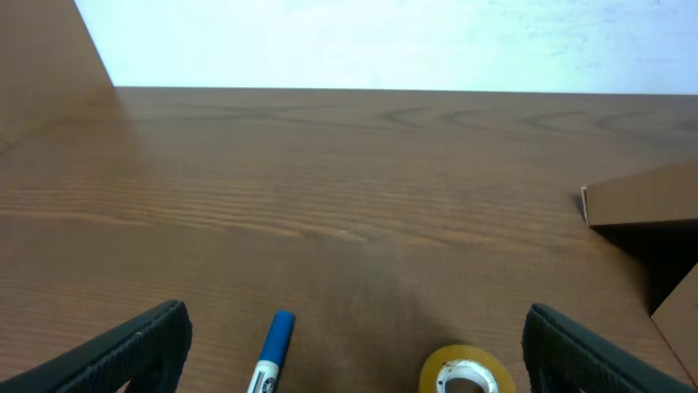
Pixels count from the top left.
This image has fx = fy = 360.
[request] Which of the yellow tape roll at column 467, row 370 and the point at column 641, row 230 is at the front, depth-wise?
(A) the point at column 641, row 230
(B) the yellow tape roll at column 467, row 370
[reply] (B)
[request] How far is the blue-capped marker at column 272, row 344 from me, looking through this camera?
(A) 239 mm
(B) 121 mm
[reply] (A)
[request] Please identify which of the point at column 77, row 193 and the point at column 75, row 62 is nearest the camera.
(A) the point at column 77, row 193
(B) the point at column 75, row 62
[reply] (A)
